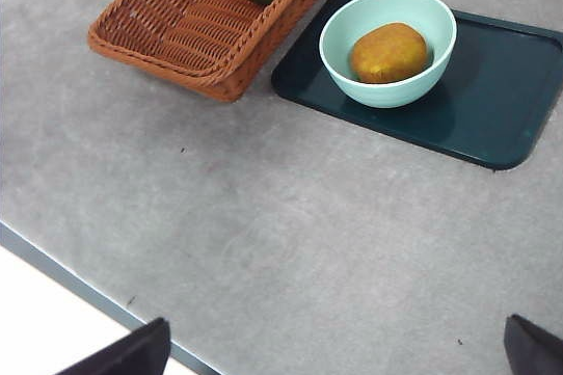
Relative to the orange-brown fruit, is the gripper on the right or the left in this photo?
left
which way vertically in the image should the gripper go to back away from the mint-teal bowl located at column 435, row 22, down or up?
down
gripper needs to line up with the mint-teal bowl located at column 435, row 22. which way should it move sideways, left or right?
right
